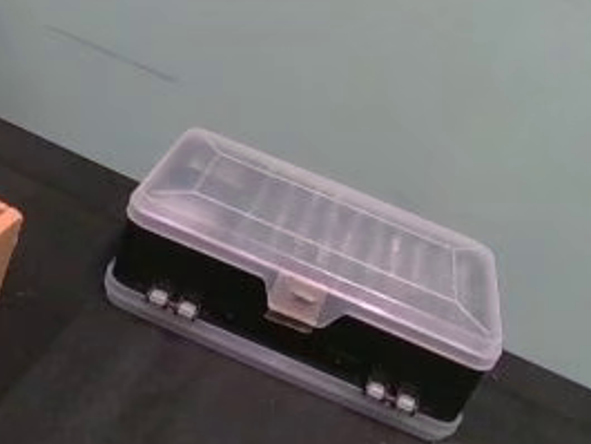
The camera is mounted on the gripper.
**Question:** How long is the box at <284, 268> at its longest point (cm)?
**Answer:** 15.2 cm.

